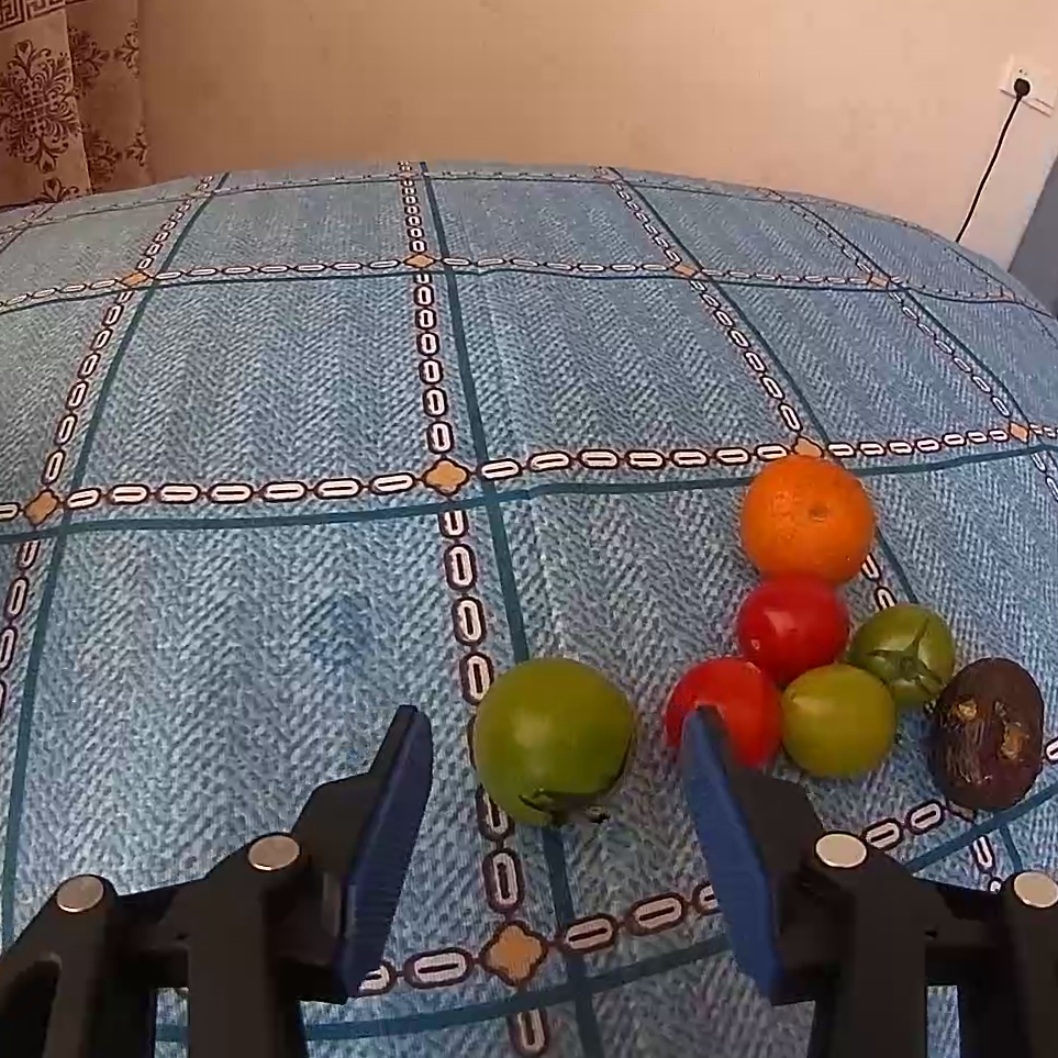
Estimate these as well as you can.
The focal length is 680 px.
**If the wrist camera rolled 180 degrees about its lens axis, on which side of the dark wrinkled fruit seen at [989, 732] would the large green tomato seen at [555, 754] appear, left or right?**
Right.

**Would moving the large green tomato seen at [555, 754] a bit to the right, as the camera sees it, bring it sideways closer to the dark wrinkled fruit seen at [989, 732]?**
Yes.

